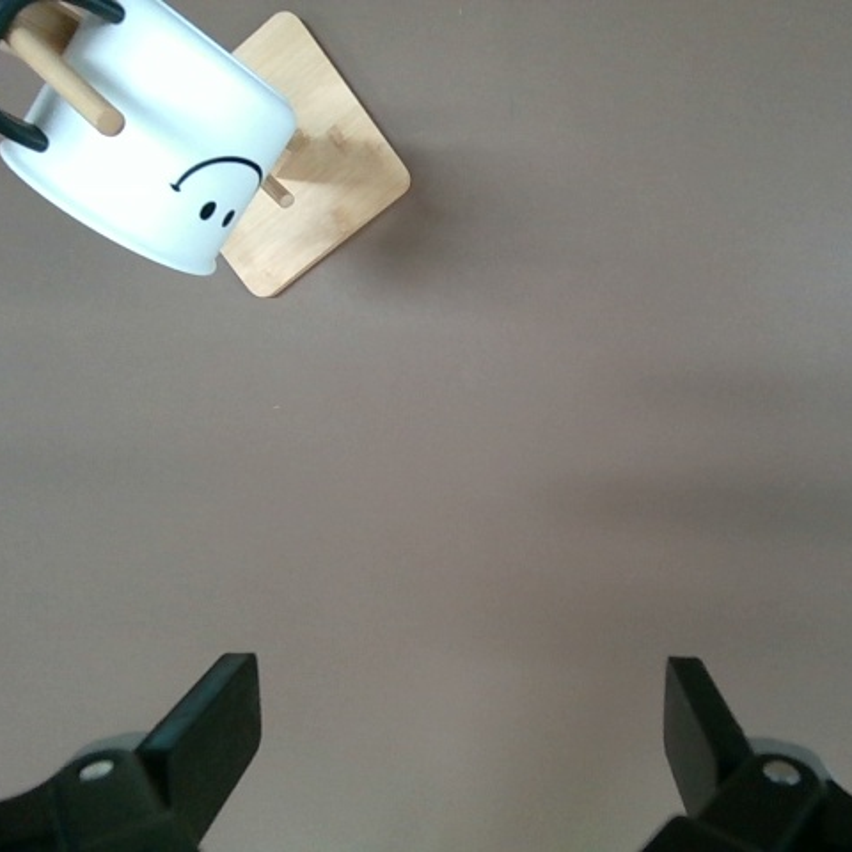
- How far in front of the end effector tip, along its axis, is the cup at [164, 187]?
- approximately 0.130 metres
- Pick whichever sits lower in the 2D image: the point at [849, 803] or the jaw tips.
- the point at [849, 803]
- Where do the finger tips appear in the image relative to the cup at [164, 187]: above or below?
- below
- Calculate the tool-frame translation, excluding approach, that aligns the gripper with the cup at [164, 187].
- 0.130 metres left, 0.153 metres up
